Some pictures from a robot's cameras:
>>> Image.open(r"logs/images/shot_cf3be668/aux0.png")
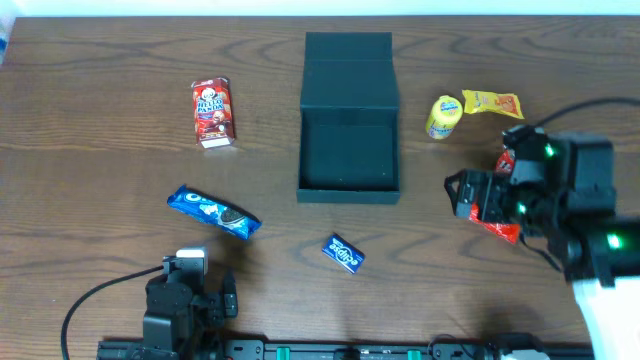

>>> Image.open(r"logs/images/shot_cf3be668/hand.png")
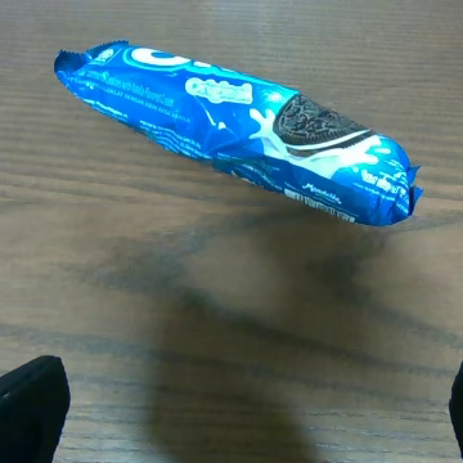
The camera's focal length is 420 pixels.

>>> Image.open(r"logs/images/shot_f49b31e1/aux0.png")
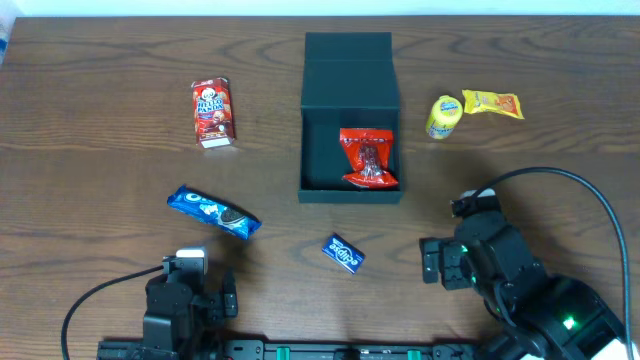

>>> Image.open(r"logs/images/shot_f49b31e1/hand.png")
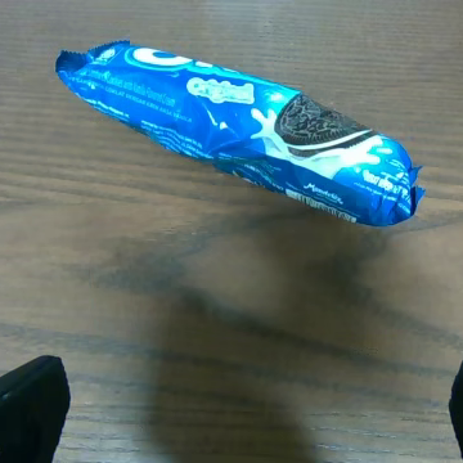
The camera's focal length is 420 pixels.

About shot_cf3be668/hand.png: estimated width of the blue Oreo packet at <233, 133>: 4.7 cm.
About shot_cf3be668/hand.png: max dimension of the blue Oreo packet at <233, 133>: 18.4 cm.
